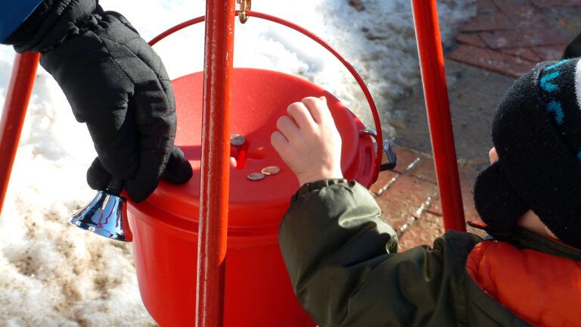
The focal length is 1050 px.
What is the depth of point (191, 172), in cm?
131.2
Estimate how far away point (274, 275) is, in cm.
133.1
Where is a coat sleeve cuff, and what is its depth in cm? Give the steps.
Pixel: (315, 187)
Edges: (290, 200), (344, 179)
Size in the image = √((344 - 290)² + (200 - 179)²) = 58 px
Physical size ≈ 6.5 cm
Depth = focal length × physical size / size in the image = 1050 × 6.5 / 58 = 117.7 cm
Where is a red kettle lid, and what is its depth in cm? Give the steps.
Pixel: (257, 147)
Edges: (146, 200), (339, 102)
Size in the image = √((339 - 146)² + (200 - 102)²) = 216 px
Physical size ≈ 28.6 cm
Depth = focal length × physical size / size in the image = 1050 × 28.6 / 216 = 139.0 cm
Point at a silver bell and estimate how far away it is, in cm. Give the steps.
Pixel: (106, 214)
Edges: (91, 231), (122, 184)
Size in the image = √((122 - 91)² + (231 - 184)²) = 56 px
Physical size ≈ 6.6 cm
Depth = focal length × physical size / size in the image = 1050 × 6.6 / 56 = 123.8 cm
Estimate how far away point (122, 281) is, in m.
1.678
